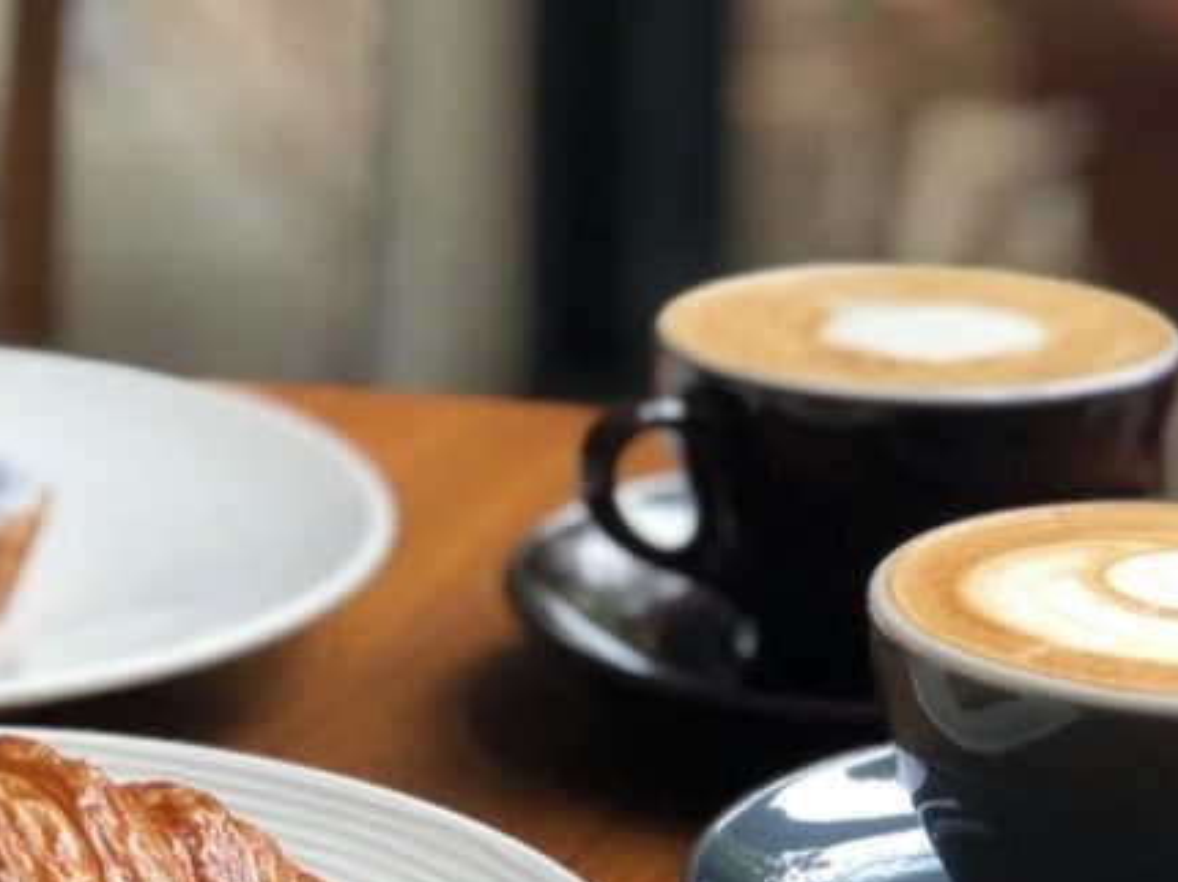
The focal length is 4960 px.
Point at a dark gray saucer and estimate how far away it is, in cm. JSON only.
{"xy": [647, 612], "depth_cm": 90.8}
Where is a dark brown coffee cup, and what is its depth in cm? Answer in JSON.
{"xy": [875, 431], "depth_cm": 84.8}
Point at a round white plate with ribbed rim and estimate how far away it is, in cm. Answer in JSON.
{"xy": [78, 620], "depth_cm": 94.3}
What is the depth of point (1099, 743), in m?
0.70
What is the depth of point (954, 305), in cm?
89.6
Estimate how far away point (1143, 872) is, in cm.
71.4
